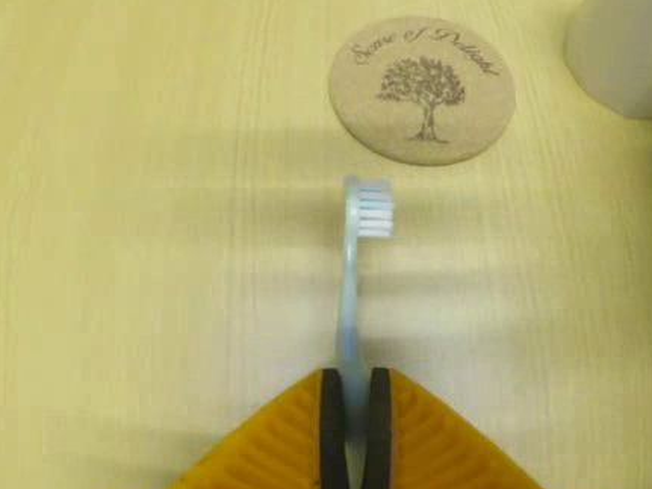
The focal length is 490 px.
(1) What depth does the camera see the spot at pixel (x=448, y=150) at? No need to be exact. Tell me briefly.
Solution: 17 cm or so.
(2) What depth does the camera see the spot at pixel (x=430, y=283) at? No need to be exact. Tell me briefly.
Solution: 16 cm or so.
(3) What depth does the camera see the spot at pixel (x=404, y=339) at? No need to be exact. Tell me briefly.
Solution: 15 cm or so.
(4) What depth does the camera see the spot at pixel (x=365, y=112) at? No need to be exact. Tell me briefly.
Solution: 17 cm or so.
